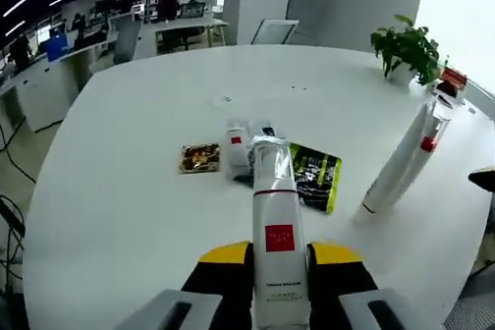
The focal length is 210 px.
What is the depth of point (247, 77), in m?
0.62
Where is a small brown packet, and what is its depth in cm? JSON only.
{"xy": [198, 156], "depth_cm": 32.4}
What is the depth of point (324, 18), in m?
2.69
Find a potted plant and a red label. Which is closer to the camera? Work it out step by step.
Potted plant: pixel (409, 50), depth ≈ 69.4 cm
Red label: pixel (278, 245), depth ≈ 9.8 cm
Depths: 9.8 < 69.4
Closer to the camera: red label
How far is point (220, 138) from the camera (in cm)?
36.6
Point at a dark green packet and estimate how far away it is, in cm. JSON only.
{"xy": [315, 175], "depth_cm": 31.8}
